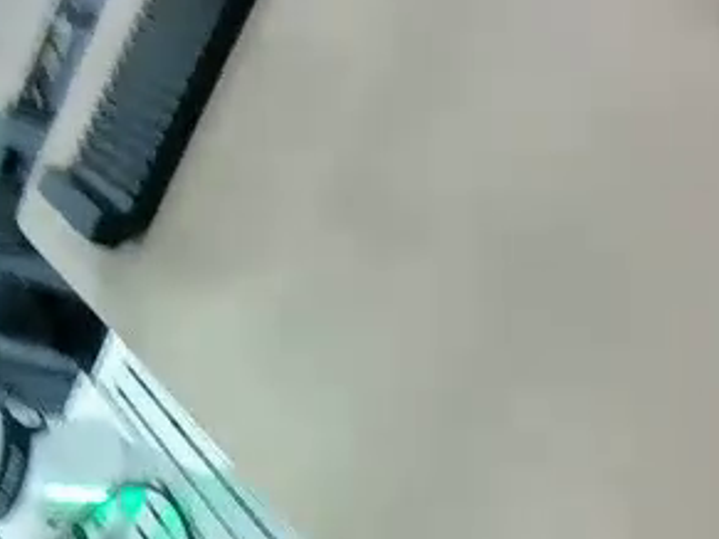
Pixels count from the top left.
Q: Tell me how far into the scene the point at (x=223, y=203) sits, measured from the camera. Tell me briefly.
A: Estimated at 68.0 centimeters.
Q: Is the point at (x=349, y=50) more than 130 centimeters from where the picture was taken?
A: no
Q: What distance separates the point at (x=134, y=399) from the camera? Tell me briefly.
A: That's 96.8 centimeters.
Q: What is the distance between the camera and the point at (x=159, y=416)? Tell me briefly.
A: 92.9 centimeters.
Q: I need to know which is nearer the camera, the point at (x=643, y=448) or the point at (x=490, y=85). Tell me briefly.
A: It looks like the point at (x=643, y=448) is nearer.
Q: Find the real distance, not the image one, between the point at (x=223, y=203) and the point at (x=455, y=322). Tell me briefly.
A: That's roughly 26.7 centimeters.
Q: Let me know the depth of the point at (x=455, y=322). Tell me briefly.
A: About 47.8 centimeters from the camera.
